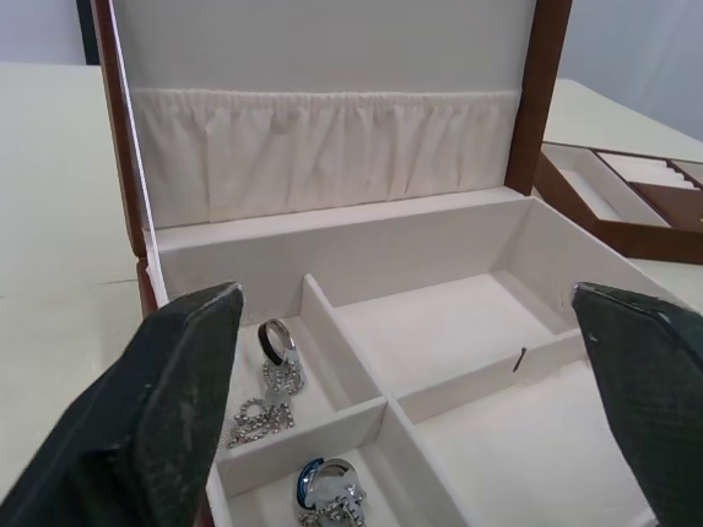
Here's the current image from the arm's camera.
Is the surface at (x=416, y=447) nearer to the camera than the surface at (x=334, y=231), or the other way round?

the surface at (x=416, y=447)

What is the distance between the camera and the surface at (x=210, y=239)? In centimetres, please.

around 21.0 cm

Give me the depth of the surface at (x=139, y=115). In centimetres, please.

around 19.8 cm

